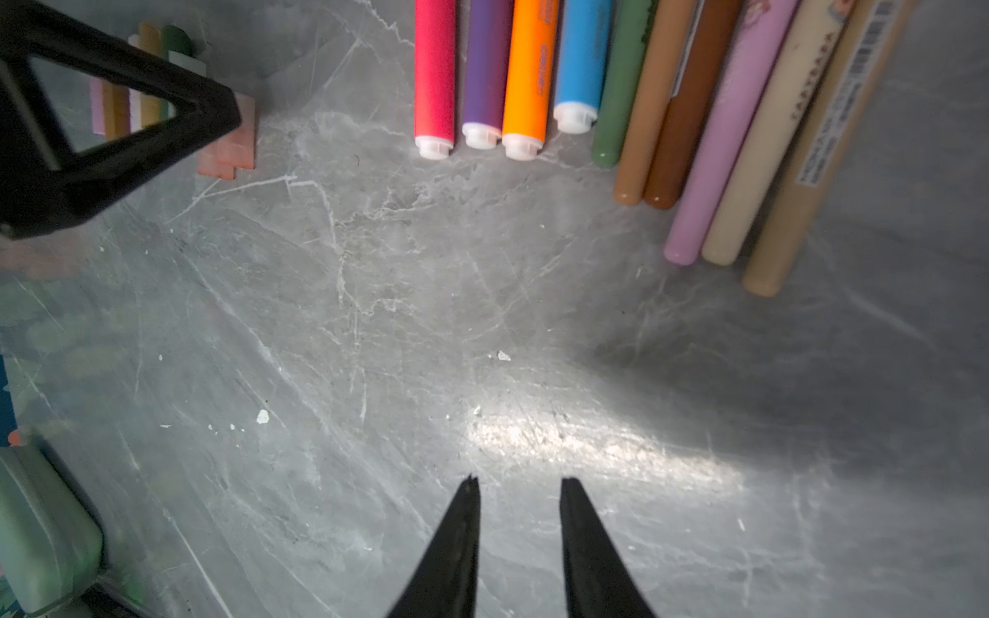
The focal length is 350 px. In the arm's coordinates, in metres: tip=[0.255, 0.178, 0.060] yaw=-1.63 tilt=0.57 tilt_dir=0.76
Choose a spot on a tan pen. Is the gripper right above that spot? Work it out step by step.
Tan pen: pixel (877, 22)
Going straight down, the gripper lands at: (566, 420)
Error right in the picture ≈ 0.082 m
Error up in the picture ≈ 0.115 m
Picture right, in the arm's axes = (cos(yaw), sin(yaw)) = (cos(-1.63), sin(-1.63)) = (-0.059, -0.998)
Picture up, in the arm's axes = (-sin(yaw), cos(yaw)) = (0.998, -0.059)
Move = error right * picture right + error up * picture up = 0.082 * (-0.059, -0.998) + 0.115 * (0.998, -0.059) = (0.110, -0.089) m
New position = tip + move = (0.255, 0.178) + (0.110, -0.089) = (0.365, 0.089) m
Length of the move = sqrt(0.110^2 + (-0.089)^2) = 0.141 m
Lined up (within 0.02 m)? 0.141 >= 0.02, so no
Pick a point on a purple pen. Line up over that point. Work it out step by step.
Purple pen: pixel (489, 35)
Going straight down, the gripper lands at: (566, 420)
Error right in the picture ≈ -0.025 m
Error up in the picture ≈ 0.135 m
Picture right, in the arm's axes = (cos(yaw), sin(yaw)) = (cos(-1.63), sin(-1.63)) = (-0.059, -0.998)
Picture up, in the arm's axes = (-sin(yaw), cos(yaw)) = (0.998, -0.059)
Move = error right * picture right + error up * picture up = -0.025 * (-0.059, -0.998) + 0.135 * (0.998, -0.059) = (0.136, 0.017) m
New position = tip + move = (0.255, 0.178) + (0.136, 0.017) = (0.391, 0.195) m
Length of the move = sqrt(0.136^2 + 0.017^2) = 0.137 m
Lined up already (within 0.02 m)? 0.137 >= 0.02, so no
